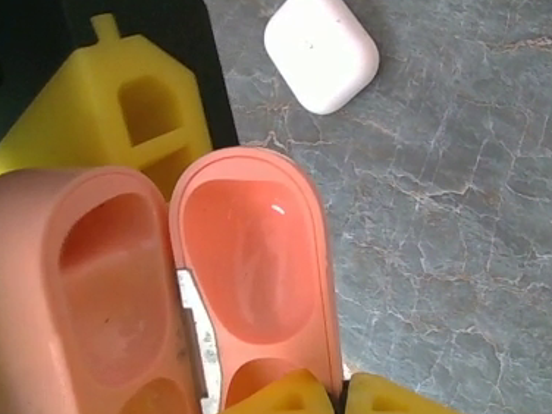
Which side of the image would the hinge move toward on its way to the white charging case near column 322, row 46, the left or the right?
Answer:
Right
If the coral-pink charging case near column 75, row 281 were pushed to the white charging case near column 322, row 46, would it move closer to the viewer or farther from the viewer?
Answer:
Farther
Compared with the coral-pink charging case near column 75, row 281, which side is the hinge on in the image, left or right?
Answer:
Right
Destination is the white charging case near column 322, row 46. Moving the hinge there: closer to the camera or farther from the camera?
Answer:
Farther
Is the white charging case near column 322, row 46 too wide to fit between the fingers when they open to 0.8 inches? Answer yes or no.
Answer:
Yes
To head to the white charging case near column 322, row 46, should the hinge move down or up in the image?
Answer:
Up
